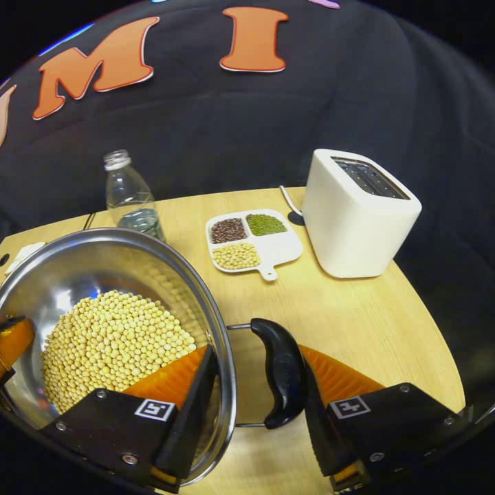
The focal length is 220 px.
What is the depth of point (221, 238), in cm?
34.6
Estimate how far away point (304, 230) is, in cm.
37.1
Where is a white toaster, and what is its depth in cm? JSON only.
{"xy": [361, 208], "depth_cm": 20.3}
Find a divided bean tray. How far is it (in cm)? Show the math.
Location: (279, 246)
Opposite edges: (208, 251), (299, 241)
Size in the image = √((299 − 208)² + (251 − 241)²) = 92 px
True size ≈ 13.8 cm
Distance from the camera = focal length × true size ÷ size in the image = 220 × 13.8 ÷ 92 = 33.0 cm
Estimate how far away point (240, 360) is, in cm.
20.4
